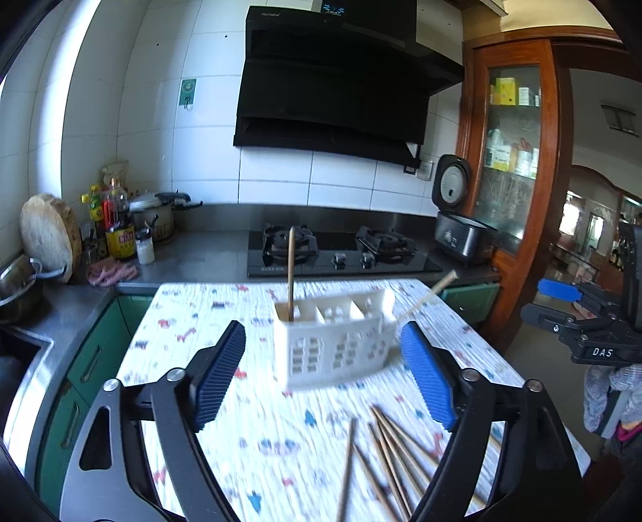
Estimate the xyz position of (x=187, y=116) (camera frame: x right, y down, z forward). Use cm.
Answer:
(-61.0, -63.8, 84.9)

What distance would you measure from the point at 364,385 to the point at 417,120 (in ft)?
3.876

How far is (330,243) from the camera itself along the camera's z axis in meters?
1.075

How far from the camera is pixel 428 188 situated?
4.267ft

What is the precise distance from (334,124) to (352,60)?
12.07 inches

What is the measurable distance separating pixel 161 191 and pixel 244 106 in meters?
0.546

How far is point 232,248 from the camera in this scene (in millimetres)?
903

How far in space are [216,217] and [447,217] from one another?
1.084m

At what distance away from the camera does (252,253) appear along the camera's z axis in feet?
2.835

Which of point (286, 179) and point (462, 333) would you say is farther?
point (286, 179)

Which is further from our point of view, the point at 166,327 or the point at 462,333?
the point at 462,333

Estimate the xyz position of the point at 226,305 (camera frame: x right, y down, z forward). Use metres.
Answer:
(-0.231, 0.109, 0.550)

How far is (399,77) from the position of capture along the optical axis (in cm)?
86.6

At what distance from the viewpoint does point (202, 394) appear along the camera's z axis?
6.7 centimetres

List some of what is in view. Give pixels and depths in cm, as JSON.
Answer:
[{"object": "white slotted utensil caddy", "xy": [335, 336], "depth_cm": 32.8}]

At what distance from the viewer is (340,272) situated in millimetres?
834

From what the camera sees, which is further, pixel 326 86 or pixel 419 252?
pixel 419 252

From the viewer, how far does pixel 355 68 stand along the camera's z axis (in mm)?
835
